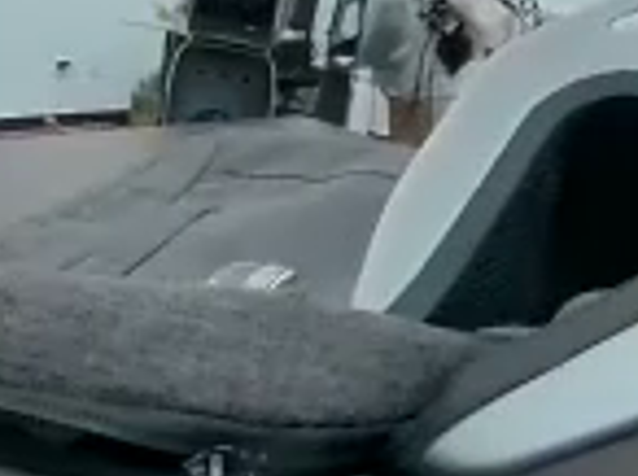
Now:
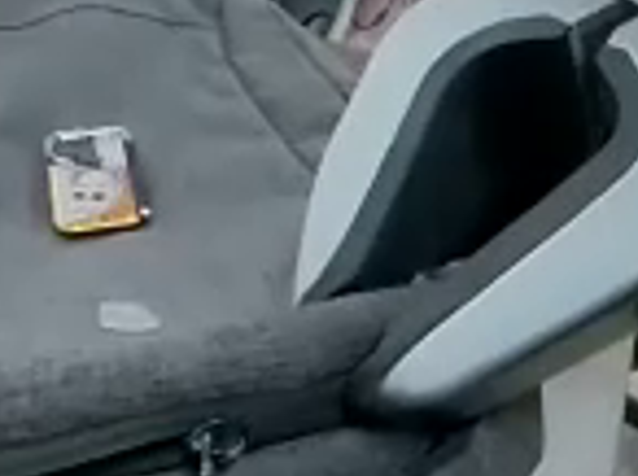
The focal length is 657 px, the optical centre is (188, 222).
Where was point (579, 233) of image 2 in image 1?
moved
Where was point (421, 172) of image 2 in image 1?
moved
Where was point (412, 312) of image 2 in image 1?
moved
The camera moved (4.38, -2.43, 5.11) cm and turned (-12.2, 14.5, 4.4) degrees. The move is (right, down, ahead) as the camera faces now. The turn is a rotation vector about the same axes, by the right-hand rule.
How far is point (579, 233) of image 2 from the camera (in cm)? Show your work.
Match in image 1: it moved, so can't triangulate
Depth by eye ≈ 11.6 cm
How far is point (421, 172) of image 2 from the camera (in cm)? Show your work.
Match in image 1: it moved, so can't triangulate
Depth by eye ≈ 15.3 cm
